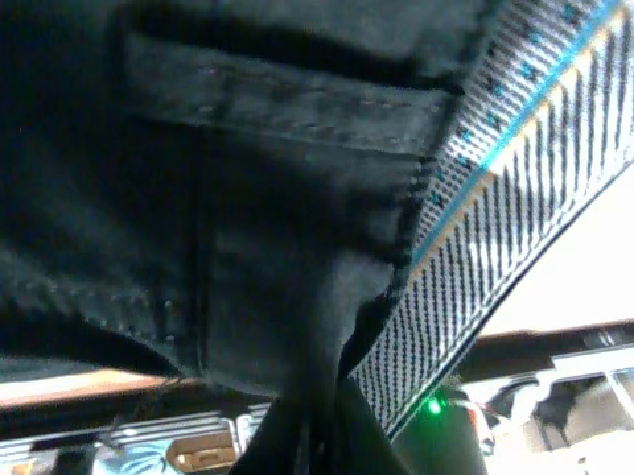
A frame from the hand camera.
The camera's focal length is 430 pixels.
- From the point at (114, 279), how far is the point at (605, 253) in cm?
- 24.1cm
- Which one is more in the foreground, the point at (114, 279) or the point at (307, 103)?
- the point at (307, 103)
- In terms of depth, which comes first from the camera: the point at (48, 433) or the point at (605, 253)?
- the point at (605, 253)
- Is it more than 6cm from the camera to the point at (465, 70)?
- yes
- Check whether the distance from the camera to the point at (141, 191) is below 30cm.
- yes
